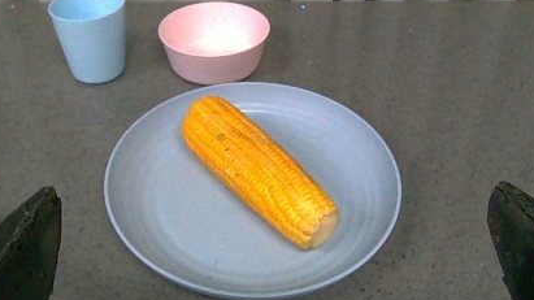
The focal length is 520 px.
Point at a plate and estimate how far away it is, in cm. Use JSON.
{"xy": [173, 213], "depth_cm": 39.0}
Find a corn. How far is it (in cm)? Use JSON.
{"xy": [234, 147], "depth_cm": 38.7}
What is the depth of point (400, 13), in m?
0.68
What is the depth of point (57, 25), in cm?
50.5
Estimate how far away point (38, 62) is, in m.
0.58
